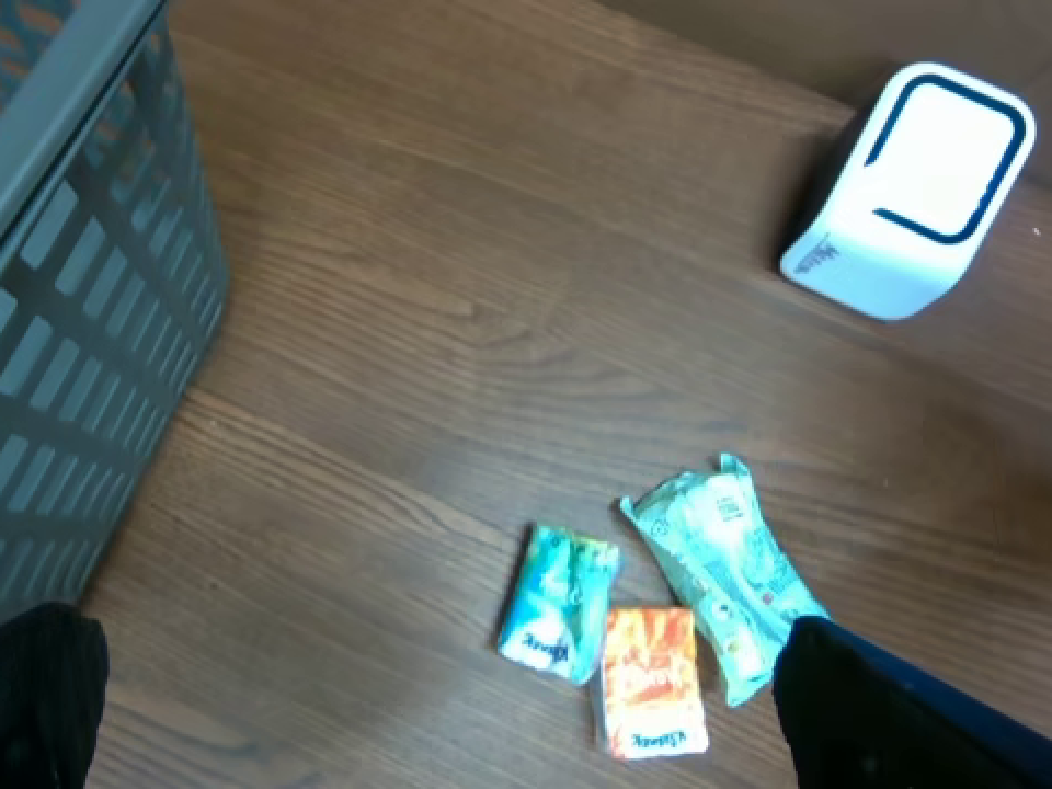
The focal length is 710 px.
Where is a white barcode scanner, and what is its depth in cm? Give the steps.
Pixel: (897, 222)
Edges: (844, 158), (987, 230)
Size in pixels = √((987 - 844)² + (230 - 158)²) = 160 px
Real size ≈ 9.0 cm
Depth = focal length × real size / size in pixels = 710 × 9.0 / 160 = 39.9 cm
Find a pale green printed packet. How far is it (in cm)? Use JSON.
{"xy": [698, 518], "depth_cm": 40.5}
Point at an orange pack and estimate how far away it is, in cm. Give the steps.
Pixel: (647, 680)
Edges: (598, 684), (697, 678)
Size in pixels = √((697 - 598)² + (684 - 678)²) = 99 px
Real size ≈ 5.2 cm
Depth = focal length × real size / size in pixels = 710 × 5.2 / 99 = 37.3 cm
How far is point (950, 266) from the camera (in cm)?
40.6
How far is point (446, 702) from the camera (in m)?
0.398
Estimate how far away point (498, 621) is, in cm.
40.9
